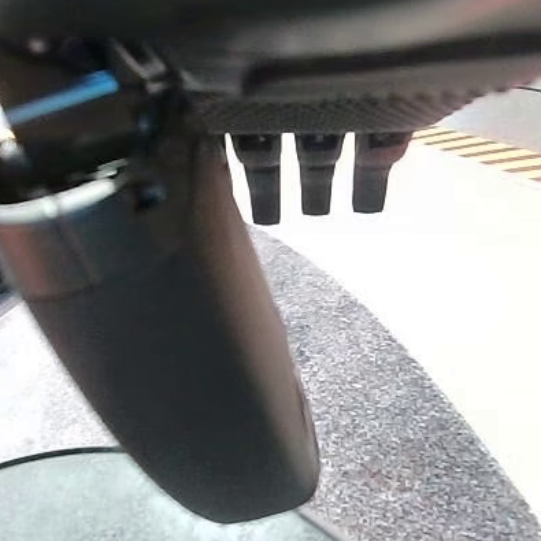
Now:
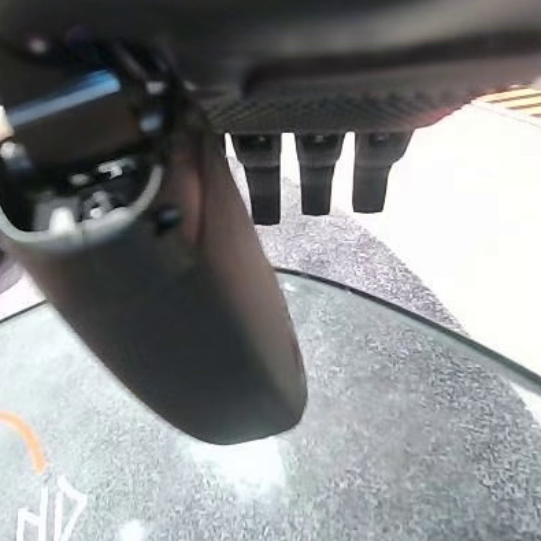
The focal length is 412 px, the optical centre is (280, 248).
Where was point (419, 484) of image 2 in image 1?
out of view
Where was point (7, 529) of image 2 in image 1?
out of view
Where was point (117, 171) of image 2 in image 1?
moved
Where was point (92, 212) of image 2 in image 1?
moved
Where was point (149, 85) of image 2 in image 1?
on the gripper
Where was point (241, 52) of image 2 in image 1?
on the gripper
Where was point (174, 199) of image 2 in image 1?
on the gripper
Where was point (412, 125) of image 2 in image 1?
on the gripper
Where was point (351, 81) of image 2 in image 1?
on the gripper
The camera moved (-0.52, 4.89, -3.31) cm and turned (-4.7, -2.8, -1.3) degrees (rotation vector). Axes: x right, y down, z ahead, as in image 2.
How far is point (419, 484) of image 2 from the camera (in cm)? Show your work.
Match in image 1: out of view, so can't triangulate
Estimated depth ≈ 13.3 cm
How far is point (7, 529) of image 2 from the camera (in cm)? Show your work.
Match in image 1: out of view, so can't triangulate
Estimated depth ≈ 12.7 cm
